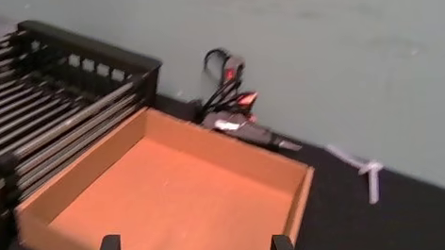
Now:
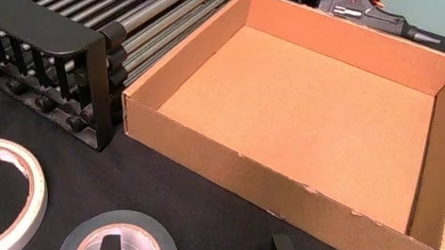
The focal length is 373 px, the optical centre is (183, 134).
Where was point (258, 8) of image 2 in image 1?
[152, 124]
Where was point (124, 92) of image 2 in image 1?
[16, 208]
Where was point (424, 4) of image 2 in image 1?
[289, 117]
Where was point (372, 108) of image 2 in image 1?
[241, 208]
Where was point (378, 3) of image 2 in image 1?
[251, 118]
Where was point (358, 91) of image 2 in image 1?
[231, 194]
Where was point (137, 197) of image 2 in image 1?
out of view
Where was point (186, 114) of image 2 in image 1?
[79, 221]
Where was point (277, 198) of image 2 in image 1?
out of view
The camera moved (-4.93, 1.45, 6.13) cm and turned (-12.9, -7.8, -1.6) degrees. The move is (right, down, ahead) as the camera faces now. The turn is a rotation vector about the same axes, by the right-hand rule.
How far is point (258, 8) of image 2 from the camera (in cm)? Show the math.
Same point in image 1: (152, 124)
Lens distortion: small
Corrected for the turn = (152, 124) rotated by (12.9, 7.8, 1.6) degrees = (204, 38)
Shift in x = 204 - 258 = -54 px
Pixels from centre = 204 - 183 = 21 px
Depth = (focal length * move right - pixels from centre * move ahead) / shift = (373 * (-4.93) - 21 * 6.13) / (-54) = (-1838.89 - 128.73) / (-54) = -1967.62 / (-54) = 36.4 cm
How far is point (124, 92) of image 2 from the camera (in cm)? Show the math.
Same point in image 1: (16, 208)
Lens distortion: small
Corrected for the turn = (16, 208) rotated by (12.9, 7.8, 1.6) degrees = (75, 118)
Shift in x = 75 - 124 = -49 px
Pixels from centre = 75 - 183 = -108 px
Depth = (focal length * move right - pixels from centre * move ahead) / shift = (373 * (-4.93) - (-108) * 6.13) / (-49) = (-1838.89 - (-662.04)) / (-49) = -1176.85 / (-49) = 24.0 cm
